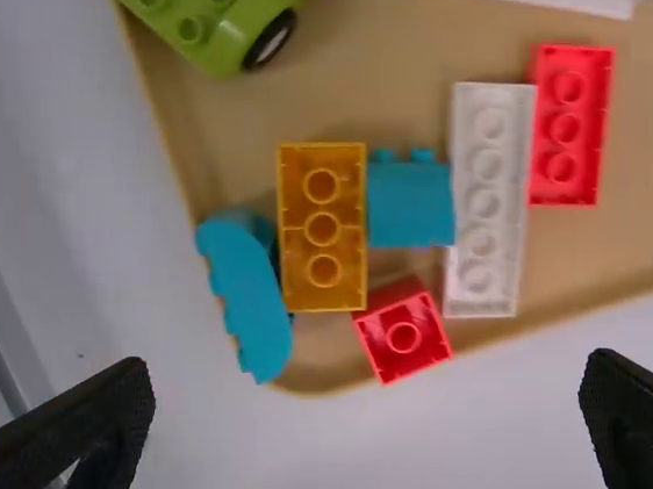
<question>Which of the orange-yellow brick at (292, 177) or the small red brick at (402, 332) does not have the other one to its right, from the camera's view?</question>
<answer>The small red brick</answer>
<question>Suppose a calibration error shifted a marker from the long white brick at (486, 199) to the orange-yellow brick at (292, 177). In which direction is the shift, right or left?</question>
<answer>Left</answer>
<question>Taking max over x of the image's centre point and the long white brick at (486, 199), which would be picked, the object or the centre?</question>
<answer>The object</answer>
